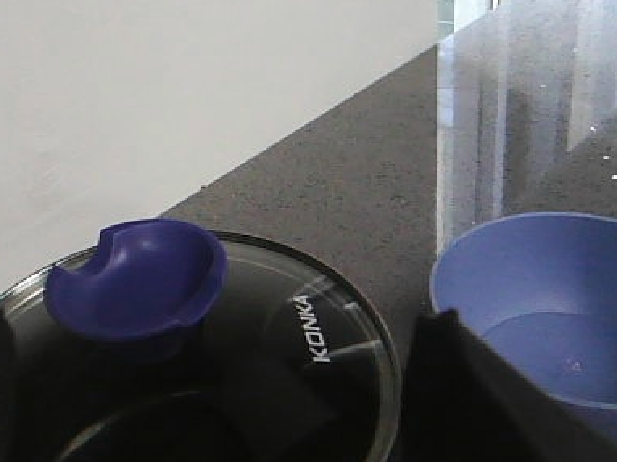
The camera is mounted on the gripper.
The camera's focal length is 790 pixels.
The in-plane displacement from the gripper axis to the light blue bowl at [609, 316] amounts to 8.9 inches right and 7.1 inches down.
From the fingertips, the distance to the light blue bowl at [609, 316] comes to 16.1 inches.
